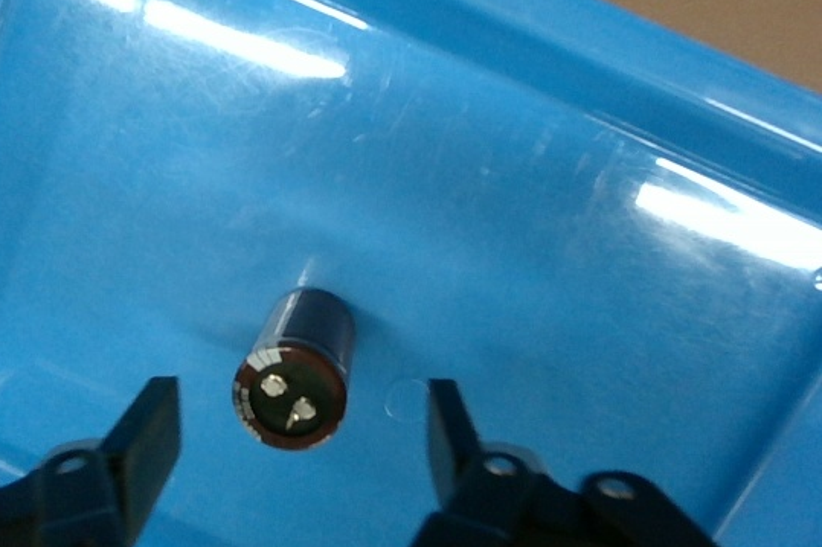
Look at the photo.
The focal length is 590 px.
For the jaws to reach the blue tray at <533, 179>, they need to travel 7.1 centimetres to the right, 6.7 centimetres up and 2.7 centimetres forward.
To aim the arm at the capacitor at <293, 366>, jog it 0.1 centimetres to the left and 2.1 centimetres up.
